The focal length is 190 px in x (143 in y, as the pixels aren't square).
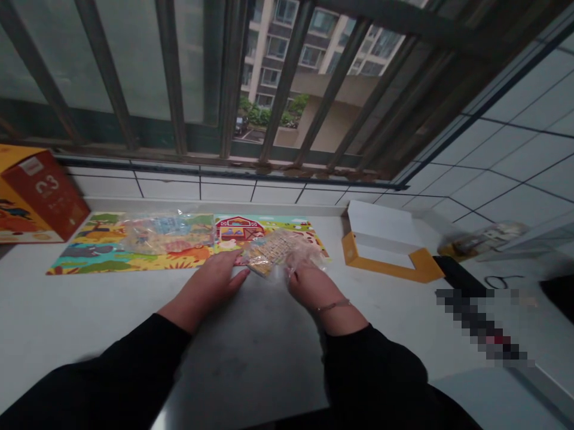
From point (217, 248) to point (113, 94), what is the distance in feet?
1.469

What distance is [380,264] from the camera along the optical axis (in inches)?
21.19

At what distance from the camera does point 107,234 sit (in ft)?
1.292

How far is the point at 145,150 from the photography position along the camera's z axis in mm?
400

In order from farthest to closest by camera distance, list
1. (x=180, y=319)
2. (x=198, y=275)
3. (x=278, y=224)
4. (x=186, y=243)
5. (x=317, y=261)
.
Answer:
(x=278, y=224), (x=317, y=261), (x=186, y=243), (x=198, y=275), (x=180, y=319)

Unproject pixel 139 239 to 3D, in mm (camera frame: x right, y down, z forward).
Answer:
(-349, 78, 408)

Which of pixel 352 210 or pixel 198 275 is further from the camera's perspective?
pixel 352 210

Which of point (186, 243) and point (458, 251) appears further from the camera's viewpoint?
point (458, 251)

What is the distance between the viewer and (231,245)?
0.482 m

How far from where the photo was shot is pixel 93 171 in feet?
1.202

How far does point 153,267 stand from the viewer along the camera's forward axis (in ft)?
1.205

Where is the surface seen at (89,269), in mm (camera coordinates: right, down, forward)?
(-388, 143, 323)

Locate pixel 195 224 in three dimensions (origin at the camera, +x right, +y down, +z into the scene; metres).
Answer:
(-0.254, 0.035, 0.501)

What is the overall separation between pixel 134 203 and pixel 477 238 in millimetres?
937

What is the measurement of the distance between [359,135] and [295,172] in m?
0.372

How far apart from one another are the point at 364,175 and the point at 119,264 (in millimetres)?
686

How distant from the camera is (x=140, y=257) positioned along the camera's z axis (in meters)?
0.372

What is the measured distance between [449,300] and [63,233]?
3.025ft

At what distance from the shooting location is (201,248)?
0.446m

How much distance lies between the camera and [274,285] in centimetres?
42.5

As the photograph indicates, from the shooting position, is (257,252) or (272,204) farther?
(272,204)

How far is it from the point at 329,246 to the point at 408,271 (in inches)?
8.41

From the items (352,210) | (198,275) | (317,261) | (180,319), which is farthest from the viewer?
(352,210)
